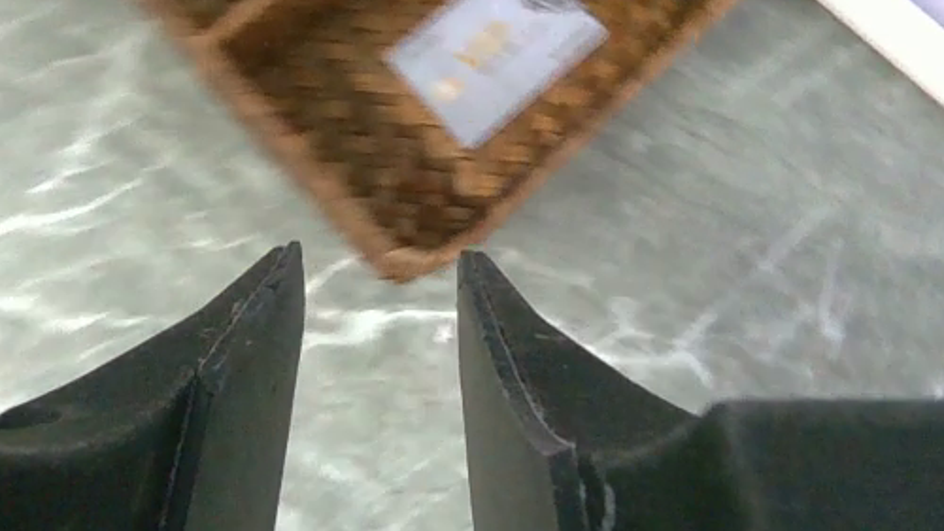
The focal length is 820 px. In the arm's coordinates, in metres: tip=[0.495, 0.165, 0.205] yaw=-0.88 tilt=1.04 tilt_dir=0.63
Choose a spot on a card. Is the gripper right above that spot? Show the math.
Card: pixel (497, 46)
Where the gripper would land: (350, 289)
Offset right in the picture: about 0.064 m
Offset up in the picture: about 0.107 m
Picture right, in the arm's axes = (cos(yaw), sin(yaw)) = (cos(-0.88), sin(-0.88)) = (0.637, -0.771)
Picture up, in the arm's axes = (-sin(yaw), cos(yaw)) = (0.771, 0.637)
Move = offset right * picture right + offset up * picture up = 0.064 * (0.637, -0.771) + 0.107 * (0.771, 0.637) = (0.123, 0.019) m
Goal = tip + move = (0.495, 0.165) + (0.123, 0.019) = (0.618, 0.184) m
Distance to move = sqrt(0.123^2 + 0.019^2) = 0.124 m
Lined up (within 0.02 m)? 0.124 >= 0.02, so no
